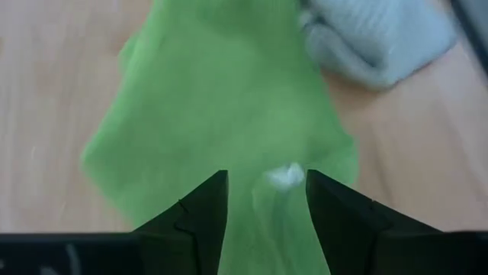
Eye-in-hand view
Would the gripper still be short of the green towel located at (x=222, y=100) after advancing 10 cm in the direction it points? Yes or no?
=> No
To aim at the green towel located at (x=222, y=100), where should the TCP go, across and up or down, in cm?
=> 2.6 cm to the left, 2.3 cm up
